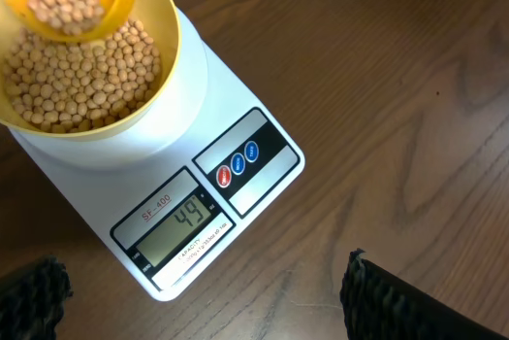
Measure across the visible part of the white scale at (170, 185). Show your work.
True size ≈ 15.0 cm
Edge pixels: (86, 220), (244, 85)
Size in the image = √((244 - 86)² + (220 - 85)²) = 208 px
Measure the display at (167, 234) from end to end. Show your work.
True size ≈ 5.2 cm
Edge pixels: (144, 256), (202, 204)
Size in the image = √((202 - 144)² + (256 - 204)²) = 78 px
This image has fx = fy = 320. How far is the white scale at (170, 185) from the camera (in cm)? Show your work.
Distance = focal length · true size / size in the image = 320 · 15.0 / 208 = 23.1 cm
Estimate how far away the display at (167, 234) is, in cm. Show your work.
Distance = focal length · true size / size in the image = 320 · 5.2 / 78 = 21.3 cm
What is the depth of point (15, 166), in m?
0.224
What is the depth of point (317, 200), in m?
0.255
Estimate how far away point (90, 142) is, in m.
0.196
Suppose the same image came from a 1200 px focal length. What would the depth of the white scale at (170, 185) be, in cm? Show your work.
Distance = focal length · true size / size in the image = 1200 · 15.0 / 208 = 86.5 cm
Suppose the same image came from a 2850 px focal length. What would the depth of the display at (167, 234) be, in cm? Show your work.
Distance = focal length · true size / size in the image = 2850 · 5.2 / 78 = 190.0 cm
